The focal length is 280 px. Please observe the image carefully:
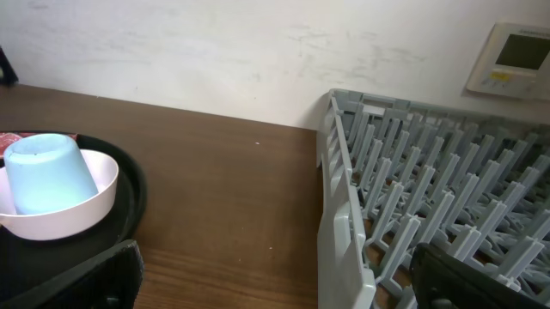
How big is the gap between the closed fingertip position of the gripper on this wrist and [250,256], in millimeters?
225

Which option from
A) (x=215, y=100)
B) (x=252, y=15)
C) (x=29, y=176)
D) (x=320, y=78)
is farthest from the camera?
(x=215, y=100)

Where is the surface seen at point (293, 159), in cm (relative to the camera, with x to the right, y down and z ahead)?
(3.8, 1.0, 50.1)

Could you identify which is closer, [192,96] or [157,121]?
[157,121]

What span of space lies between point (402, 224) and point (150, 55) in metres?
0.561

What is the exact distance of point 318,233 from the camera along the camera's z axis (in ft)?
1.104

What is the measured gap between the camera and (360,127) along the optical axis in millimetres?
534

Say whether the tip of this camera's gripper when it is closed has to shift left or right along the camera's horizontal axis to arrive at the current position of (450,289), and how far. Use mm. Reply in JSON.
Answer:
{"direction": "right", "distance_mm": 48}

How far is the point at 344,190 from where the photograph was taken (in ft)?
0.896

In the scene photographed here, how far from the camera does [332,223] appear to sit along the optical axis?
0.282 metres

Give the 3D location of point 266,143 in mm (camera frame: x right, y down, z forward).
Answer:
(-11, -19, 538)

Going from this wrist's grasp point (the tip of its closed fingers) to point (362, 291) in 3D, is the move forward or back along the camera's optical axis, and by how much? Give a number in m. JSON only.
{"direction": "forward", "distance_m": 0.079}

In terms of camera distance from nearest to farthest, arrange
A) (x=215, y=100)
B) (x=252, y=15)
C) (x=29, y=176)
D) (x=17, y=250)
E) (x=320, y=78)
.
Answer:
(x=29, y=176) < (x=17, y=250) < (x=252, y=15) < (x=320, y=78) < (x=215, y=100)

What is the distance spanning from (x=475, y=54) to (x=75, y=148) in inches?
25.60

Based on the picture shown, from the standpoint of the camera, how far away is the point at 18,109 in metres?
0.527

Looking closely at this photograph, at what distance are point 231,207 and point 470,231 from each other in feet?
0.857

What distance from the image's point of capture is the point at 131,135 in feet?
1.637

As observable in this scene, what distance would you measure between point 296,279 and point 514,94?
0.558m

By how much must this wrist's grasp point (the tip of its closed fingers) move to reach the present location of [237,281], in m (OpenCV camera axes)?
(-0.035, 0.092, 0.182)

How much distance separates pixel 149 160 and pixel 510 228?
0.536m

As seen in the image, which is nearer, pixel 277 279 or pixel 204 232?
pixel 277 279

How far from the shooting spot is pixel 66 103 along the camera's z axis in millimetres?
577

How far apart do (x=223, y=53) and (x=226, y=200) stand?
324 millimetres

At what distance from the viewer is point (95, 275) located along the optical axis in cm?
7.1

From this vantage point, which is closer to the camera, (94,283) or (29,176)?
(94,283)

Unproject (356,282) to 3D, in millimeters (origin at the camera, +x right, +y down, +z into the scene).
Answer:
(56, 86, 184)

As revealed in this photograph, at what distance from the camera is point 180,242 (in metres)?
0.308
